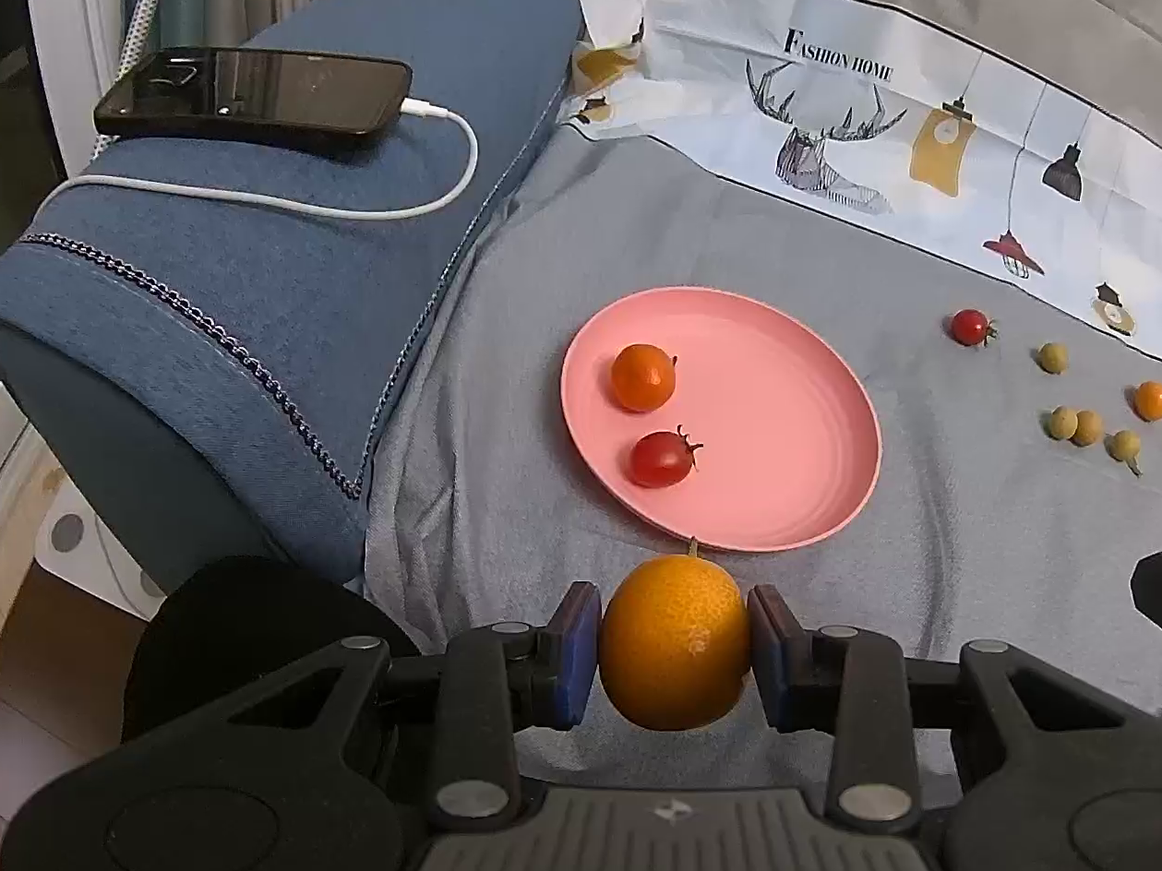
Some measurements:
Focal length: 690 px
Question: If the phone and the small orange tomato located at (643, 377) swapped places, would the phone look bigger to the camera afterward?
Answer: no

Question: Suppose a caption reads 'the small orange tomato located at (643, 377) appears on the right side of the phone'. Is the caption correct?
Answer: yes

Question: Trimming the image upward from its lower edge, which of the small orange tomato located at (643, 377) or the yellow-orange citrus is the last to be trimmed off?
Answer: the small orange tomato

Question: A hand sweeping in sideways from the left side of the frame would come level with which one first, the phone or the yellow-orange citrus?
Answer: the phone

